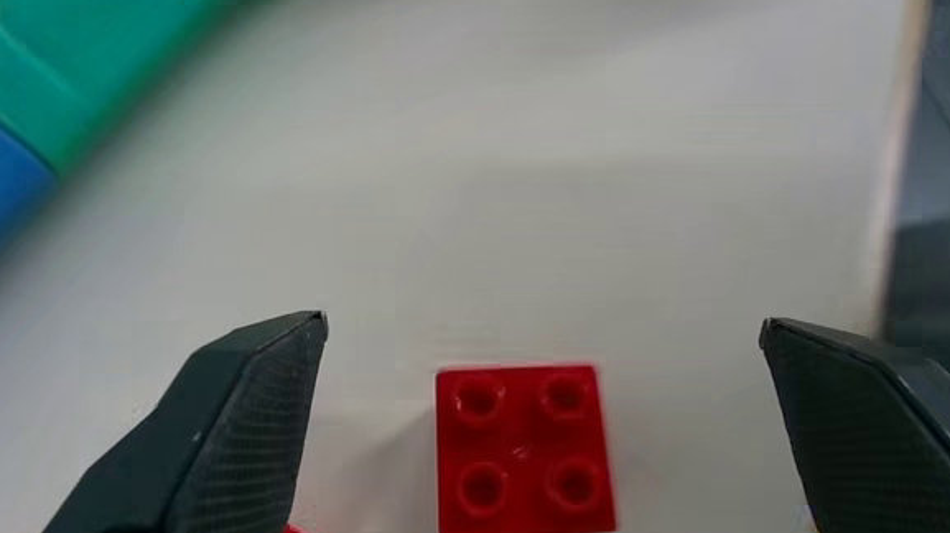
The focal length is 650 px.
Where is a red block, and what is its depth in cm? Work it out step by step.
Position in the image: (521, 435)
Edge pixels: (439, 458), (607, 451)
Apparent size = √((607 − 439)² + (458 − 451)²) = 168 px
Actual size ≈ 3.0 cm
Depth = focal length × actual size ÷ apparent size = 650 × 3.0 ÷ 168 = 11.6 cm
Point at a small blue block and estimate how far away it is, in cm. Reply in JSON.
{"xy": [12, 180], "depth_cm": 13.9}
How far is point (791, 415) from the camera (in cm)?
9.6
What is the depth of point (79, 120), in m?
0.152
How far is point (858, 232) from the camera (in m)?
0.157
